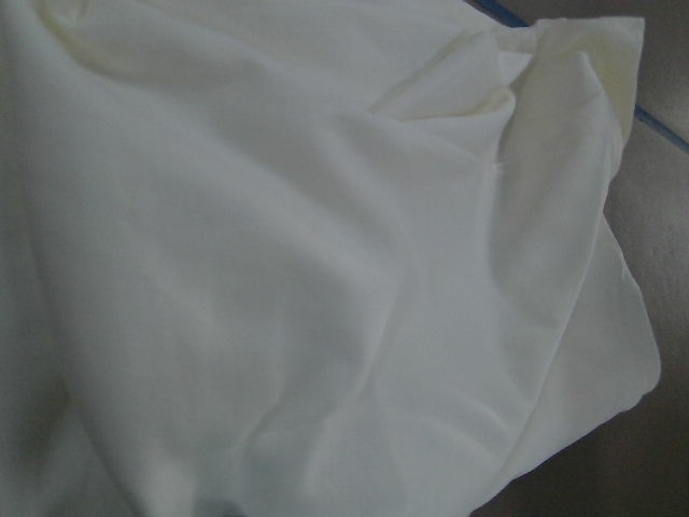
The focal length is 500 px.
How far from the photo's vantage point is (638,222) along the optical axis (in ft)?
1.23

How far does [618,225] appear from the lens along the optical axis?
356 mm

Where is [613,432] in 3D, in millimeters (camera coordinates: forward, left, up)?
(324, -174, -111)

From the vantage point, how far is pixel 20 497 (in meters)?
0.14

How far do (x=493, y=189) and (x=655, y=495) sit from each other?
26.0 centimetres

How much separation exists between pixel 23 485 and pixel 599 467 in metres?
0.31

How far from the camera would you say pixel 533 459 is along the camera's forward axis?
0.26 metres

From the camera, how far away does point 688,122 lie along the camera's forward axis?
45.1cm

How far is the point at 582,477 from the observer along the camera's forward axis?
30.0cm

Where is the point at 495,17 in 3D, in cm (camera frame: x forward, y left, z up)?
(29.6, -8.9, 14.4)

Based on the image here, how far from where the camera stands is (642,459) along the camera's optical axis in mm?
343

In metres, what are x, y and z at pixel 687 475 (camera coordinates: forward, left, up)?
(0.381, -0.263, -0.164)

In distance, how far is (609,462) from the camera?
0.32 meters

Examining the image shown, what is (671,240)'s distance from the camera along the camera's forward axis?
1.323 feet

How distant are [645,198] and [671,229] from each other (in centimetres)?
4.6
